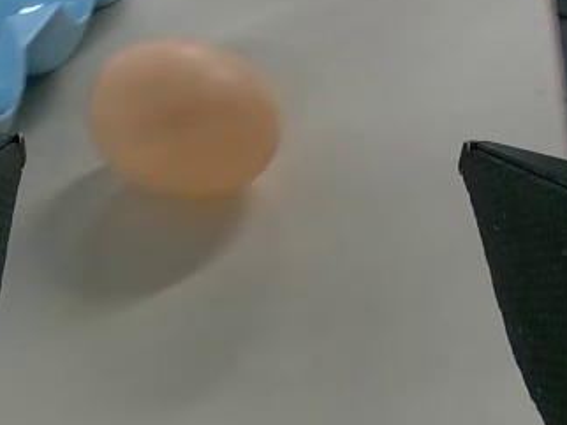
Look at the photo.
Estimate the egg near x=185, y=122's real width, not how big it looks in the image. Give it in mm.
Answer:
47
